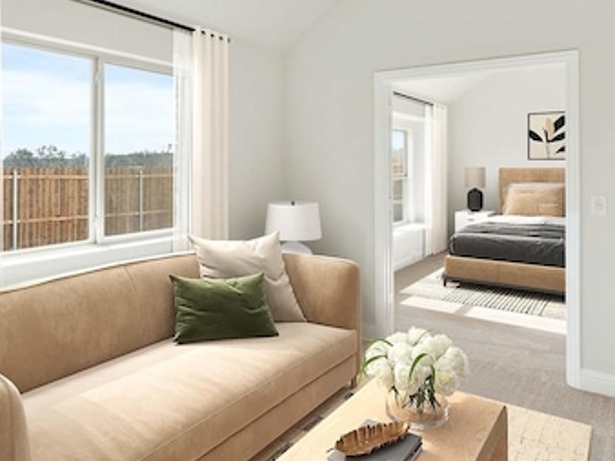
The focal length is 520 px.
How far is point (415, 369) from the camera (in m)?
1.869
